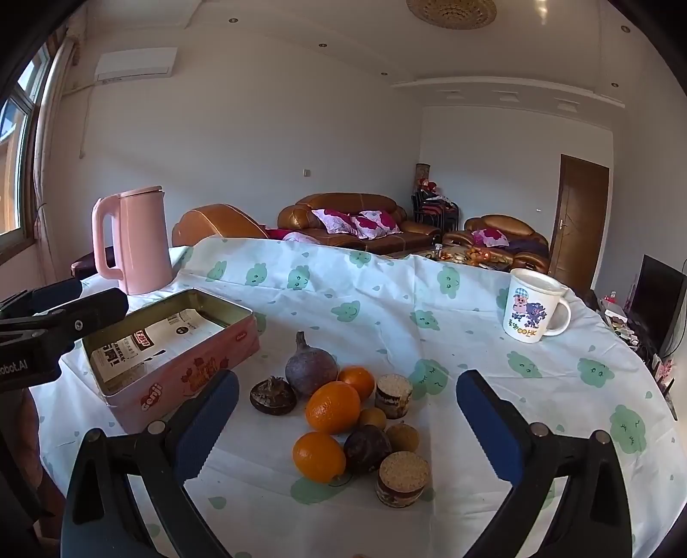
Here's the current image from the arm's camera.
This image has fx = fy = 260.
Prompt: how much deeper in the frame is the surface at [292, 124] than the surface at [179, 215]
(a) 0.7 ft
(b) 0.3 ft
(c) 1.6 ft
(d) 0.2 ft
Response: c

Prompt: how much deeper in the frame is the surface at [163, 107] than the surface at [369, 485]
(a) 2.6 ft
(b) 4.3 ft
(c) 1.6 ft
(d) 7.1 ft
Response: b

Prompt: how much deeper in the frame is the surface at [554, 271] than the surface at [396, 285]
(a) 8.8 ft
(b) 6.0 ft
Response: a

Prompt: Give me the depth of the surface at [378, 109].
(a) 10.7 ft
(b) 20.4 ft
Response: a

